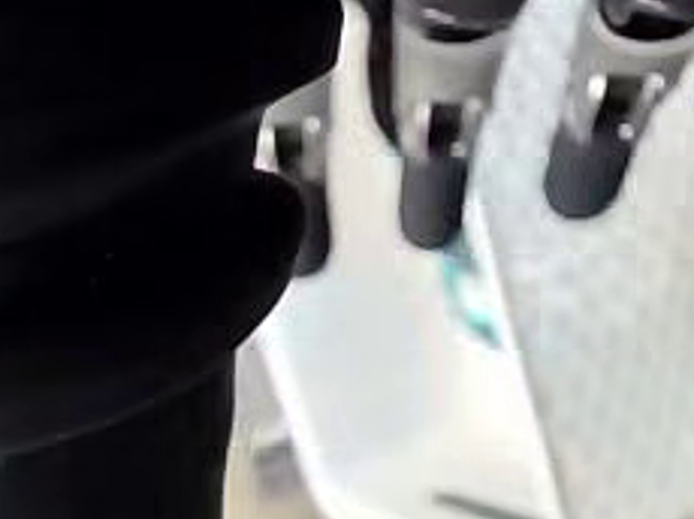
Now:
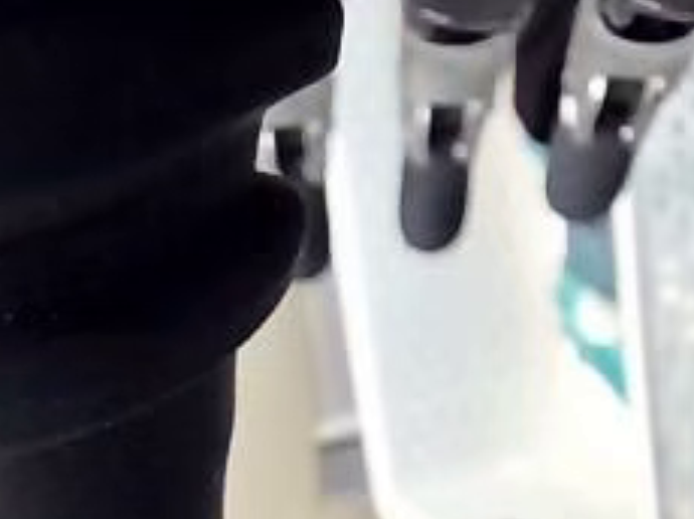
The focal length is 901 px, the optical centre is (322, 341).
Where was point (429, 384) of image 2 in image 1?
[346, 377]
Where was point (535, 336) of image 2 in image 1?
[430, 332]
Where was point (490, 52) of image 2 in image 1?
on the gripper
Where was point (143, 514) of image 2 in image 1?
on the gripper
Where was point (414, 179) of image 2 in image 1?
on the gripper
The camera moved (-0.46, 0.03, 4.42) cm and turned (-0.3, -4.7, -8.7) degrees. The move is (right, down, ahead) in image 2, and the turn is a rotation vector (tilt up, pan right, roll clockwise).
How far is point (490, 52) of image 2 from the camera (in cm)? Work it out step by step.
In image 1: it moves with the camera, so can't triangulate
Estimated depth: about 14.3 cm
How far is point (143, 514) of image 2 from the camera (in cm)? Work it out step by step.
In image 1: it moves with the camera, so can't triangulate
Estimated depth: about 6.5 cm
